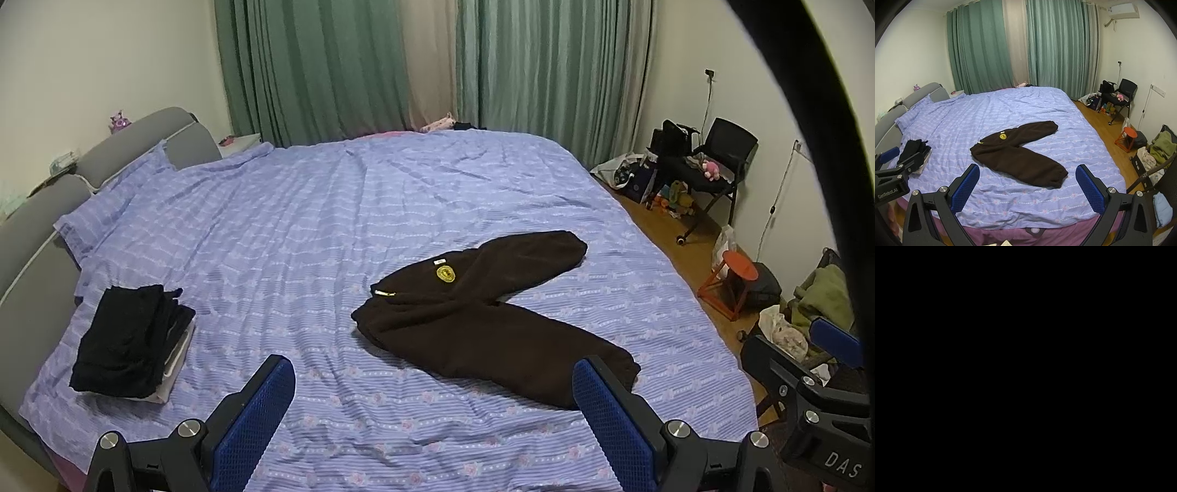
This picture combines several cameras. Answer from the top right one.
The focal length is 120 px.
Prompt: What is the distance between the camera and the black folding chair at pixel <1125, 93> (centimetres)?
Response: Maybe 155.3 centimetres.

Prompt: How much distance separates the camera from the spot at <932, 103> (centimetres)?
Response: Approximately 118.4 centimetres.

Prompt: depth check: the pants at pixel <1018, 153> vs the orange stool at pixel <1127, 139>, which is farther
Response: The orange stool is the more distant one.

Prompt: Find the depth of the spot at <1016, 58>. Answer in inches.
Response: I'd estimate 79.8 inches.

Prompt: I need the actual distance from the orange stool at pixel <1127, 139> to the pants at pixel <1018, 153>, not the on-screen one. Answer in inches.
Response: roughly 68.6 inches

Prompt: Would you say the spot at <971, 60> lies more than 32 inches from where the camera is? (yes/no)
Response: Yes.

